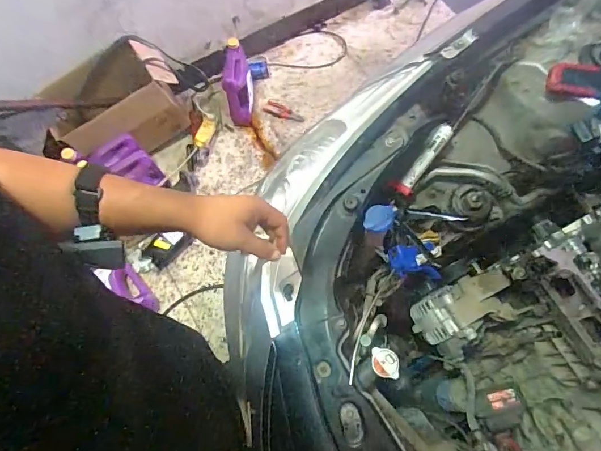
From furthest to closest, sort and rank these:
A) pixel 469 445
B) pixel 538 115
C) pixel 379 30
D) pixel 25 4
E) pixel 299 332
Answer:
pixel 379 30, pixel 25 4, pixel 469 445, pixel 538 115, pixel 299 332

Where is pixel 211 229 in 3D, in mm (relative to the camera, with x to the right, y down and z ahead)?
(-106, 5, 483)

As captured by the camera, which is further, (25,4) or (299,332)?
(25,4)

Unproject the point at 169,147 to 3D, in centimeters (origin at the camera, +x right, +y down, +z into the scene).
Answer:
(-54.6, -32.7, 169.3)

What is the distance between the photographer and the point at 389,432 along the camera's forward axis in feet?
1.977

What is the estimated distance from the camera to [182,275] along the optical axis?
60.55 inches

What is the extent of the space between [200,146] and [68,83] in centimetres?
56.1

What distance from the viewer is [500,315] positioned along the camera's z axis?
81.8 centimetres

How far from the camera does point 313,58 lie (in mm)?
1945

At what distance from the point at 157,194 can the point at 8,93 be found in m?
1.606

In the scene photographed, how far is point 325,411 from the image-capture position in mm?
640

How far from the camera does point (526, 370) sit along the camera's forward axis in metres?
0.911

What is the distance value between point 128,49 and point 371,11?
1160 millimetres

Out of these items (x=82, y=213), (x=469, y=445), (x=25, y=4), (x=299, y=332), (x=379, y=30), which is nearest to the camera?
(x=82, y=213)

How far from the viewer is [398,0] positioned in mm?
2000

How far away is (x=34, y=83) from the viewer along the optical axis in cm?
162.7

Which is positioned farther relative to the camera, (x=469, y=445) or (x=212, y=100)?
(x=212, y=100)

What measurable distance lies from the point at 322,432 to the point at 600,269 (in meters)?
0.572

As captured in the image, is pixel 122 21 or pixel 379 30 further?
pixel 379 30

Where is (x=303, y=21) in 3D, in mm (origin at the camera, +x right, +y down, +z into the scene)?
(14, -986, 1934)

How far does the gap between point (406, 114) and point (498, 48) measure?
0.762 feet

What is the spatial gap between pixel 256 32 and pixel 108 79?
2.380 feet

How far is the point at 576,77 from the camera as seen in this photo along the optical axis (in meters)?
0.690
